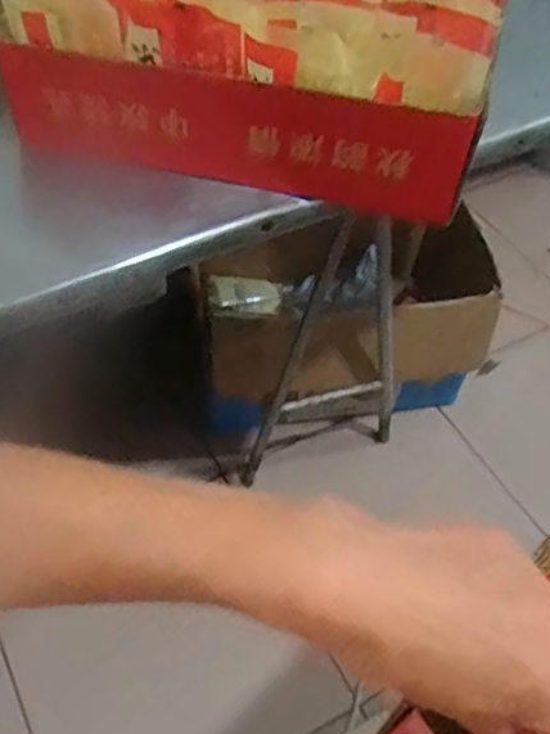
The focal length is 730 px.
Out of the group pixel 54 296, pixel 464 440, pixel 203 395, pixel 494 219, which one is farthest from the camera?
pixel 494 219

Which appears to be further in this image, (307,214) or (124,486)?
(307,214)

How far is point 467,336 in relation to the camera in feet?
3.764

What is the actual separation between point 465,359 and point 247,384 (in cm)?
35.2

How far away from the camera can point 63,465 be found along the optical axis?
0.838 ft

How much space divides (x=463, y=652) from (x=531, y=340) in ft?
4.385

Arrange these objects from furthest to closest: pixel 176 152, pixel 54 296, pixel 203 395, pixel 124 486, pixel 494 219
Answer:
1. pixel 494 219
2. pixel 203 395
3. pixel 176 152
4. pixel 54 296
5. pixel 124 486

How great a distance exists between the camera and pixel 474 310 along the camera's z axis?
112.8 cm

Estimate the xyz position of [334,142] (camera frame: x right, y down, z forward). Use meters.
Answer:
(0.047, -0.179, 0.589)

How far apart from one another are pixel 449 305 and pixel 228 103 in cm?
62.4

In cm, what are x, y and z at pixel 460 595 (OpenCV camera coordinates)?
(6.3, 7.8, 24.9)

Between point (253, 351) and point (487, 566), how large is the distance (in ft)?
2.883

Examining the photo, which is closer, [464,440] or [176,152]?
[176,152]

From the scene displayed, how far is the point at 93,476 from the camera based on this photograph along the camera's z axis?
253 mm

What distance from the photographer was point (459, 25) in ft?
1.921

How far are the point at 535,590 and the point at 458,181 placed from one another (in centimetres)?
40.0

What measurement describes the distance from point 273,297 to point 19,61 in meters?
0.827

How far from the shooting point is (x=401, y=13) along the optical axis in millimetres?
595

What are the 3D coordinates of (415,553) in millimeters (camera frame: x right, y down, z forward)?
(48, 64, 253)

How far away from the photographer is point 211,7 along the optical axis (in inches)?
23.61

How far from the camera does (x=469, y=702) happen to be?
24.6 cm

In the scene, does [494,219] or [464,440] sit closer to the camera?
[464,440]

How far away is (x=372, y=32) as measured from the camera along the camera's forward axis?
57.7cm
